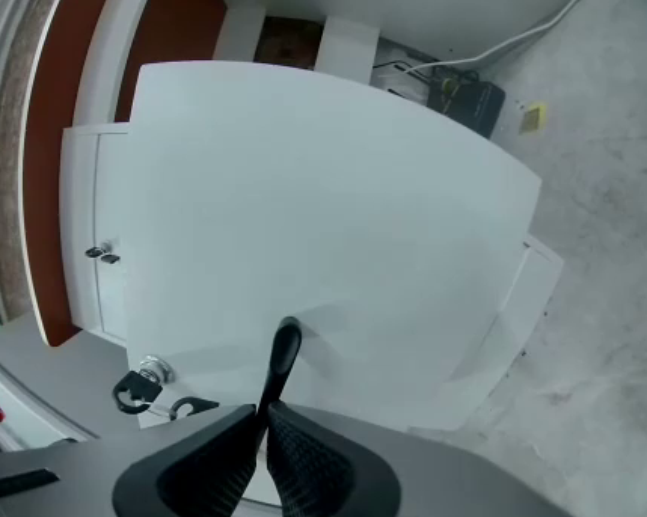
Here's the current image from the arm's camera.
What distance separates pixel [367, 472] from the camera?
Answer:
About 0.048 m
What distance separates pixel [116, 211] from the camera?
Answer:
About 0.201 m
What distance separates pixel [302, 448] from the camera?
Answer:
About 0.068 m
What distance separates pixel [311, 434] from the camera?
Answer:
About 0.067 m
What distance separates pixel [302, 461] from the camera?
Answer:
About 0.067 m
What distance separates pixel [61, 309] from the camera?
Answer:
About 0.198 m
